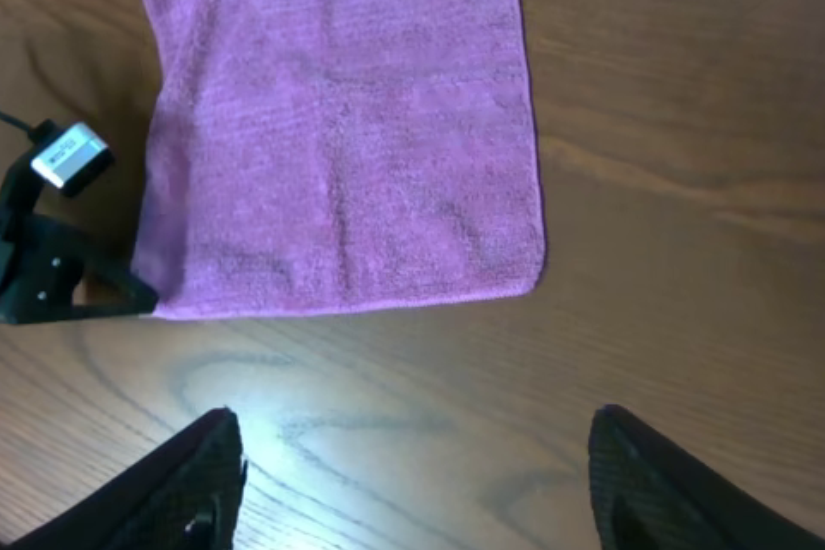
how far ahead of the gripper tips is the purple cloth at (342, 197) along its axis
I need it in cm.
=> 29.6 cm in the pointing direction.
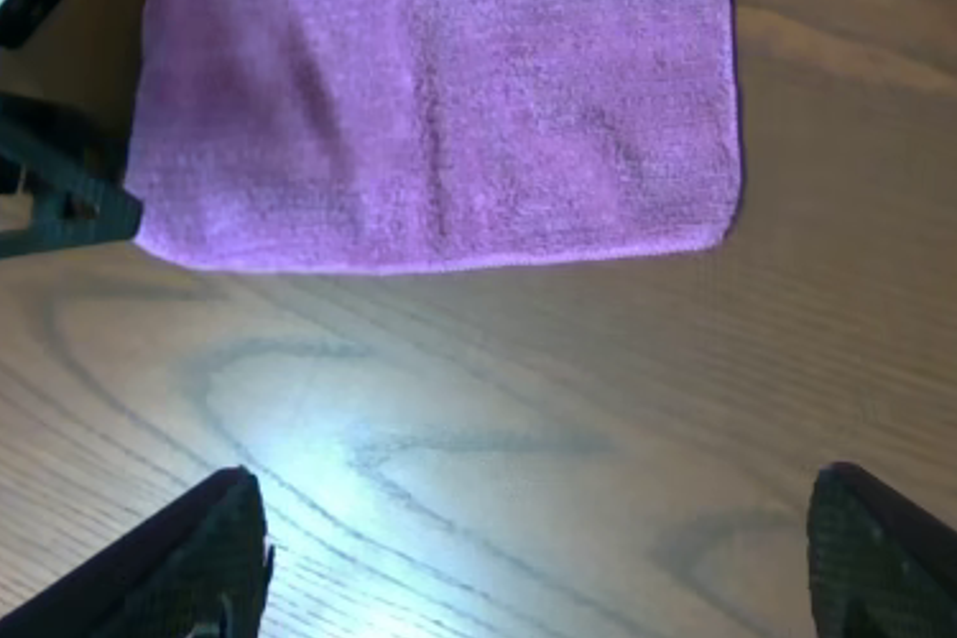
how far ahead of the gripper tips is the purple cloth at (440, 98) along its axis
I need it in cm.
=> 30.0 cm in the pointing direction.
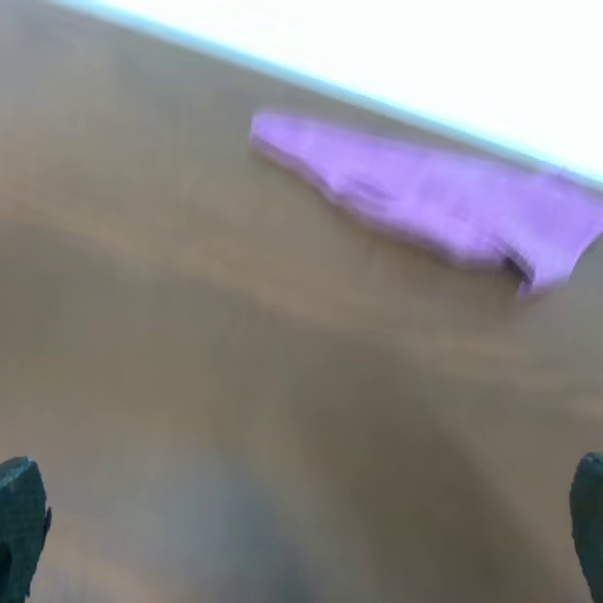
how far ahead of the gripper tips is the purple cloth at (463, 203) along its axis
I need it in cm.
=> 39.2 cm in the pointing direction.
